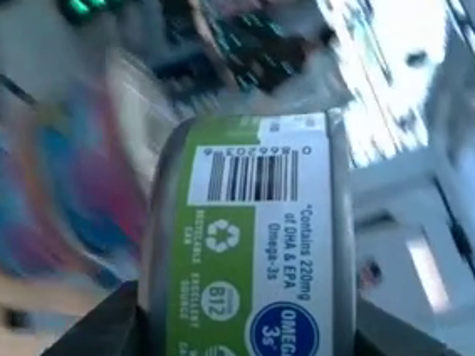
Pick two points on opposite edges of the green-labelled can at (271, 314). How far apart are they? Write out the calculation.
Real size ≈ 3.3 cm
Opposite edges: (136, 314), (353, 314)
Size in the image = 353 − 136 = 217 px
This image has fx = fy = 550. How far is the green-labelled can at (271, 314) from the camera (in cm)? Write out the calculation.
Distance from the camera = focal length × real size / size in the image = 550 × 3.3 / 217 = 8.4 cm
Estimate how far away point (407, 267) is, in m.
3.810
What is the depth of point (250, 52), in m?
3.542
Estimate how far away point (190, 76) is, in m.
3.576
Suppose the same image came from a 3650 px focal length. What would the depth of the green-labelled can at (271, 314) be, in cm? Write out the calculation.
Distance from the camera = focal length × real size / size in the image = 3650 × 3.3 / 217 = 55.5 cm
